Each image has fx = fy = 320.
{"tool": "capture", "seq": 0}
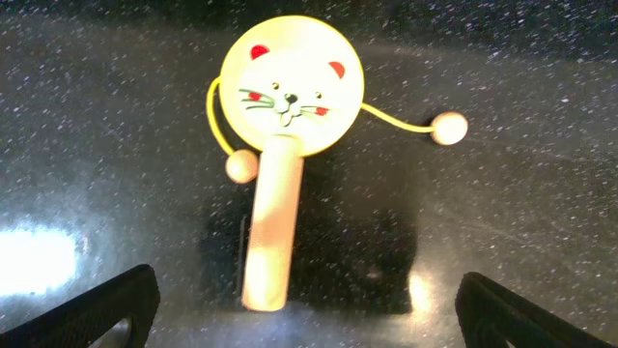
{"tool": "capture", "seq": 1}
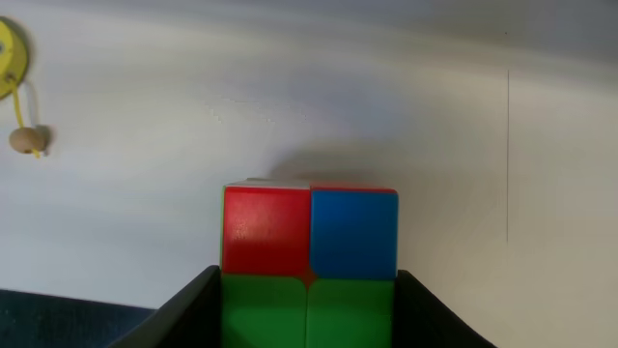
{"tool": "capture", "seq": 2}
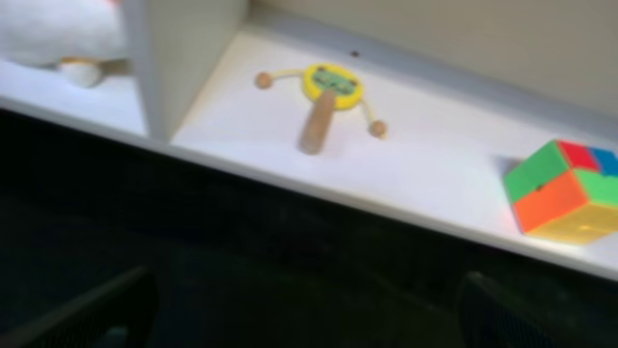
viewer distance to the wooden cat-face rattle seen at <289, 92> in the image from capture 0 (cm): 10
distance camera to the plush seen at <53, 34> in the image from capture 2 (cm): 18
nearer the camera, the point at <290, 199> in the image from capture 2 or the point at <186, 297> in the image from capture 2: point at <186, 297> in the image from capture 2
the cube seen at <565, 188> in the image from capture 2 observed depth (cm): 20
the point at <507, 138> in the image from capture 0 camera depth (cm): 12
